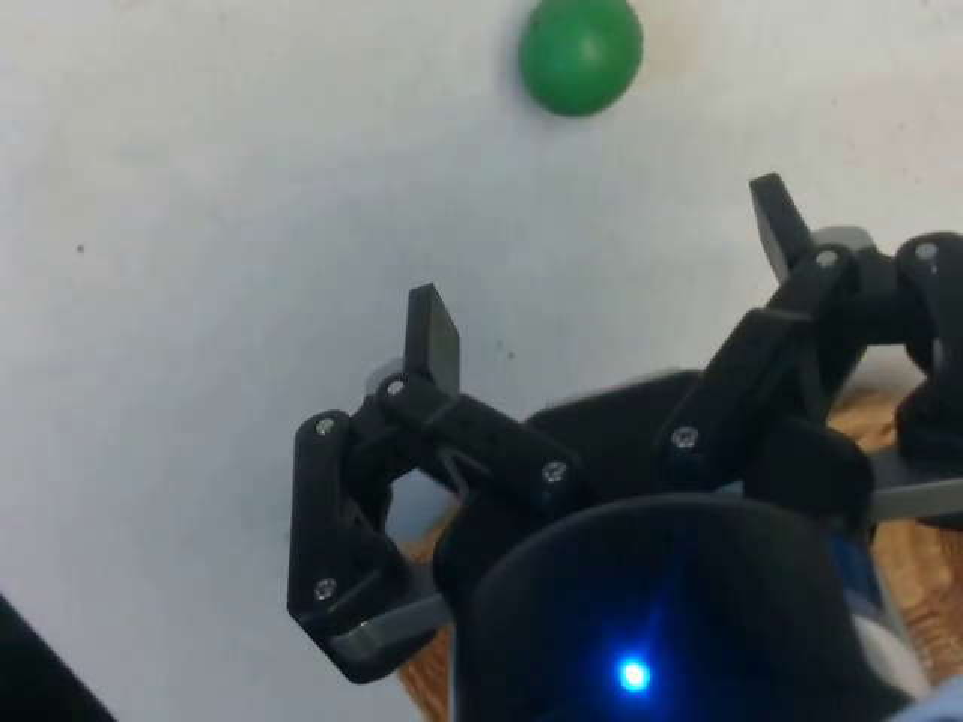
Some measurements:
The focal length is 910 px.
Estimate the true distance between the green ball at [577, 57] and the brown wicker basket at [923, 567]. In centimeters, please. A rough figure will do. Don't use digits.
thirty-two centimetres

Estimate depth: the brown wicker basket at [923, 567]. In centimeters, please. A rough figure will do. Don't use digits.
forty-seven centimetres

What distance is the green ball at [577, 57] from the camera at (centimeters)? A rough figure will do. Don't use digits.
thirty centimetres

